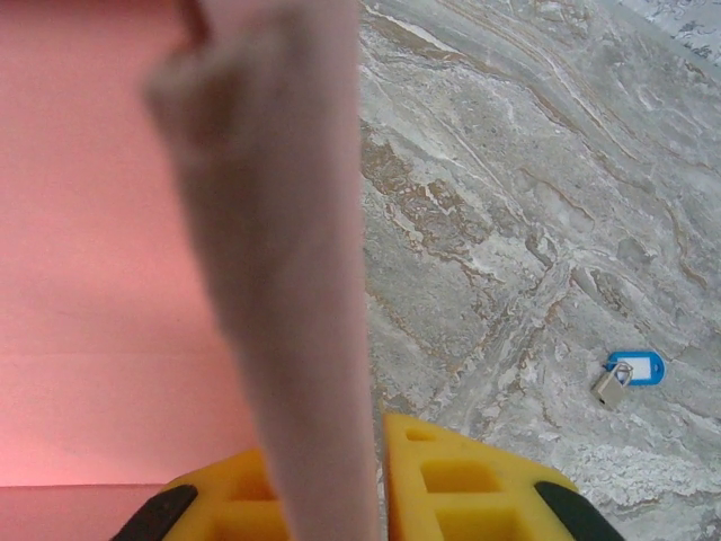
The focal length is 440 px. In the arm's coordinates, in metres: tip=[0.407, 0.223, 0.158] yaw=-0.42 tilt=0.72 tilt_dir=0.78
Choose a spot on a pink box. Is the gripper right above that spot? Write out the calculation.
Pink box: pixel (121, 395)
Going straight down, the gripper lands at: (283, 398)
Gap right in the image ≈ -0.065 m
Gap up in the image ≈ 0.006 m
Image right, in the arm's axes = (cos(yaw), sin(yaw)) = (cos(-0.42), sin(-0.42)) = (0.913, -0.408)
Image up, in the arm's axes = (-sin(yaw), cos(yaw)) = (0.408, 0.913)
Move = gap right × image right + gap up × image up = -0.065 × (0.913, -0.408) + 0.006 × (0.408, 0.913) = (-0.057, 0.032) m
New position = tip + move = (0.407, 0.223) + (-0.057, 0.032) = (0.350, 0.255) m
Length of the move = √((-0.057)² + 0.032²) = 0.065 m
Lined up (within 0.02 m)? 0.065 ≥ 0.02, so no
